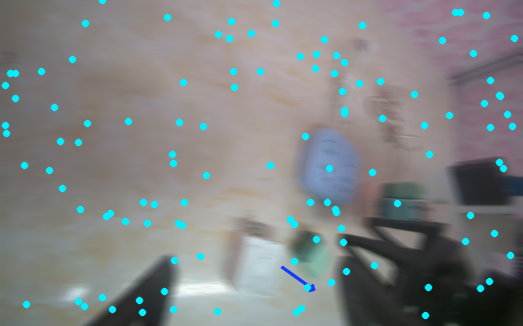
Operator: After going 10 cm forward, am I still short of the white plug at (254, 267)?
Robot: no
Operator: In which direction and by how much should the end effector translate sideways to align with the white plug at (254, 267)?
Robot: right by 0.2 cm
